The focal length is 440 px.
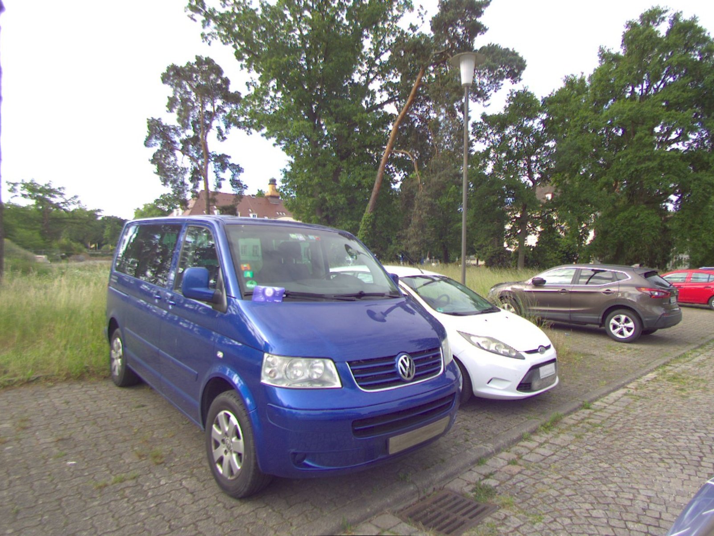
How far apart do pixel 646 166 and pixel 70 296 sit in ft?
152

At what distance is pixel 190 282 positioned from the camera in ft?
10.5

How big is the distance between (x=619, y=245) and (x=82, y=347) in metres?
47.1

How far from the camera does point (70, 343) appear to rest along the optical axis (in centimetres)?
617

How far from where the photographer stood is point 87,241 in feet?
44.3

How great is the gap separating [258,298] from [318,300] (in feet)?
1.39

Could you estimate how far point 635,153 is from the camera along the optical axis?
136 ft

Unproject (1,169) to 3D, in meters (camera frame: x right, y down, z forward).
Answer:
(-9.73, -2.58, 12.26)

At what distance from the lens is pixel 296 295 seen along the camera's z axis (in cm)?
320

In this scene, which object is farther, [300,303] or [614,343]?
[614,343]

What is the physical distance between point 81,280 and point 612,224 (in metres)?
48.1

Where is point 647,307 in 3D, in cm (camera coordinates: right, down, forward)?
(592, 79, 892)

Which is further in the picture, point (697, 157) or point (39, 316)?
point (697, 157)

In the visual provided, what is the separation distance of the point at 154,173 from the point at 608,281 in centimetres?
4526

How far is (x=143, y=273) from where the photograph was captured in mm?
4652

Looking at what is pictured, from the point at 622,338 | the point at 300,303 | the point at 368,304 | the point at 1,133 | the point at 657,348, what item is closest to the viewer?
the point at 300,303

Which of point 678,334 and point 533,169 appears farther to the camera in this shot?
point 533,169

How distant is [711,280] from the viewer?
16.4m

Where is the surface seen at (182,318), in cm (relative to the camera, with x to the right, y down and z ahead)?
(-145, 40, 372)

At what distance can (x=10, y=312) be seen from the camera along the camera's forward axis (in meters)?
6.89

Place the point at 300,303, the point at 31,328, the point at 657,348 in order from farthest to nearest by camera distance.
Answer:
the point at 657,348 > the point at 31,328 > the point at 300,303

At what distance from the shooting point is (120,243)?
5.65 m

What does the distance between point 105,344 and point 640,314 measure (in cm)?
965
